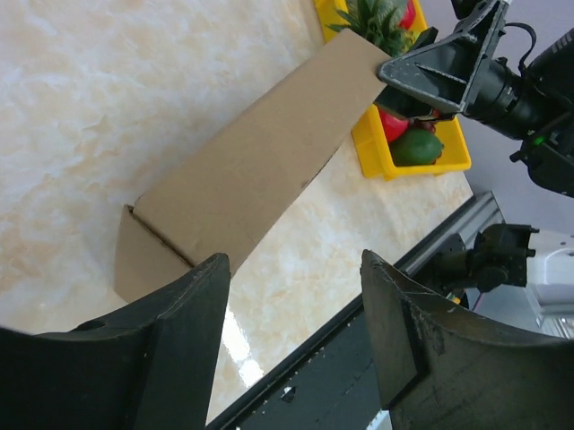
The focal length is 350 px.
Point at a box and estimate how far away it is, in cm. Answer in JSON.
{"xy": [218, 202], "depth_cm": 19.9}
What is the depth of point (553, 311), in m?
0.781
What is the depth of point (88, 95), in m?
0.341
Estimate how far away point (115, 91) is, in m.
0.357
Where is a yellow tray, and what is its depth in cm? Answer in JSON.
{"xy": [371, 145], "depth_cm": 52.1}
